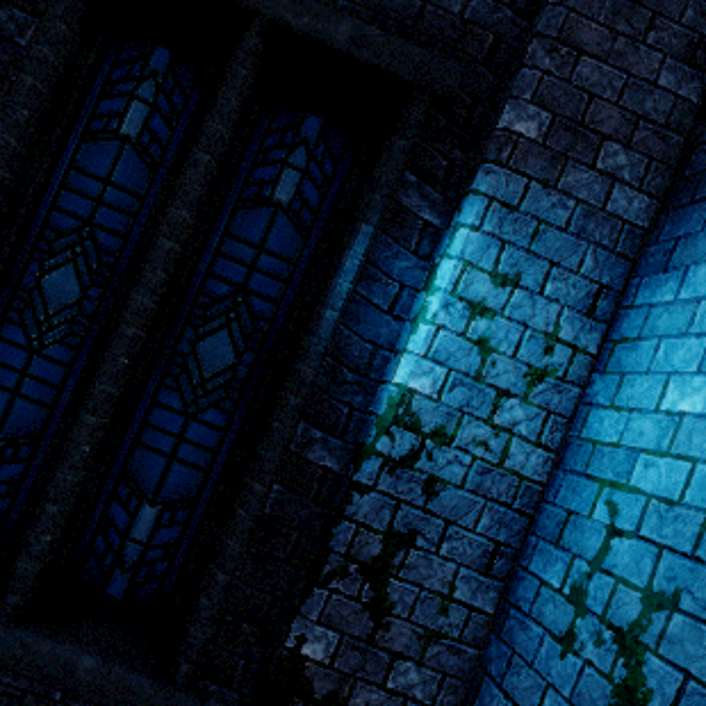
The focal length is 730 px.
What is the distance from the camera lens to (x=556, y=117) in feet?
13.4

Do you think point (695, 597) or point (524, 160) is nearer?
point (695, 597)

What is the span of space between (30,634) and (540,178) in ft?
11.9

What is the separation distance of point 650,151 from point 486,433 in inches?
70.1

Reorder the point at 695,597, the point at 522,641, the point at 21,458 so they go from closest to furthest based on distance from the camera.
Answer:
the point at 695,597
the point at 522,641
the point at 21,458

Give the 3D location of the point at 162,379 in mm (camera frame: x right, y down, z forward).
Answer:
(-1161, 157, 4263)

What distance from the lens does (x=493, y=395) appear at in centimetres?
399

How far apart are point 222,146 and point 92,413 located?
1.63 m

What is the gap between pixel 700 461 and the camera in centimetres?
320

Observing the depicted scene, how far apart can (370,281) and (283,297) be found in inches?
22.9

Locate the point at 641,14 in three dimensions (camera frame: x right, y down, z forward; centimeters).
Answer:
(153, -184, 421)

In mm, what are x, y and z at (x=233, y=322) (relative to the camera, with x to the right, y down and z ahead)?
(-746, -187, 4355)

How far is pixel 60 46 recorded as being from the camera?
12.5 feet

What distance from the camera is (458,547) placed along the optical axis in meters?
3.94

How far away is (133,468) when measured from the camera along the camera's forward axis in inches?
166

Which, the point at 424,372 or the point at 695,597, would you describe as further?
the point at 424,372

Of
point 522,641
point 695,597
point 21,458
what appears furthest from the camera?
point 21,458

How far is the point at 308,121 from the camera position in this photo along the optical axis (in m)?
4.48

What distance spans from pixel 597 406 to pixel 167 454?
8.01 ft

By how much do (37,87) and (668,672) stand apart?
3982 mm

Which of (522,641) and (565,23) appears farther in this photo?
(565,23)

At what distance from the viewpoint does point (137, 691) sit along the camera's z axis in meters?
3.73

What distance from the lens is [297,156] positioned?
4.46 metres
